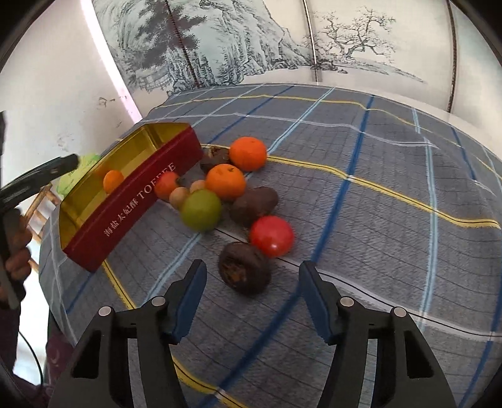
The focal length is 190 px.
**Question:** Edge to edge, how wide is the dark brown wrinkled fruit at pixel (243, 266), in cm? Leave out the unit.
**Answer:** 3.7

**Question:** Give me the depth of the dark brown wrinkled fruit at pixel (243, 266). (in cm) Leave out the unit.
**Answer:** 11.7

